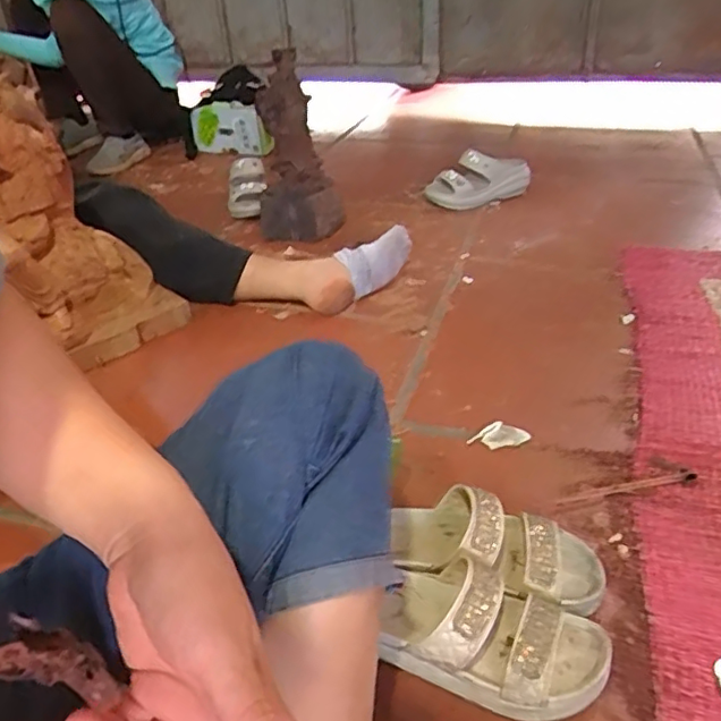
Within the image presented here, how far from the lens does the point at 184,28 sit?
2.329m

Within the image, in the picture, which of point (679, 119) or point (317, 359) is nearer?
point (317, 359)

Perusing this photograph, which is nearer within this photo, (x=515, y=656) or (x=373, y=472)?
(x=373, y=472)

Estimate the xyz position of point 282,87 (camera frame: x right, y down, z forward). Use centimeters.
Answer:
(-14.8, -52.1, 120.9)

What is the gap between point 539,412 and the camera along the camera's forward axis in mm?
810

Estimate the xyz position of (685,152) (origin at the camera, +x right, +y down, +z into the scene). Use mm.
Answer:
(753, -482, 1467)

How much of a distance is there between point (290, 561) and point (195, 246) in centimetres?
80.9

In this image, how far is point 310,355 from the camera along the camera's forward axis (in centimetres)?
46.0

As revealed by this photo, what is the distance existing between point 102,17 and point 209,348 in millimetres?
1158

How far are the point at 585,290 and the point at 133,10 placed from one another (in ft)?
4.746

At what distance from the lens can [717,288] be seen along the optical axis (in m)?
1.008

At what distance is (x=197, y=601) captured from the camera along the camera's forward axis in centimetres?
24.3

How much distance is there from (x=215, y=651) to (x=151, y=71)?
1886 millimetres

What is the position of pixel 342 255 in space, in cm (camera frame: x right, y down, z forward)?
(-2.9, -17.6, 106.2)

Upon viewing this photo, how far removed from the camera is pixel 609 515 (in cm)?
65.4

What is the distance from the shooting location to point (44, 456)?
0.297 m

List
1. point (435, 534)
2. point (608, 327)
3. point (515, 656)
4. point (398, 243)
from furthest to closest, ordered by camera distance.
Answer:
point (398, 243)
point (608, 327)
point (435, 534)
point (515, 656)

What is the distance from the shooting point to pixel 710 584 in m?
0.577

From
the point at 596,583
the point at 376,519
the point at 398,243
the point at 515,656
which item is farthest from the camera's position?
the point at 398,243

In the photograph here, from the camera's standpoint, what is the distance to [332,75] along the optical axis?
7.026 ft

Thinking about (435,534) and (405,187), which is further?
(405,187)

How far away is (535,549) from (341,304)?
0.570m

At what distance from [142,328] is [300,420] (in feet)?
2.186
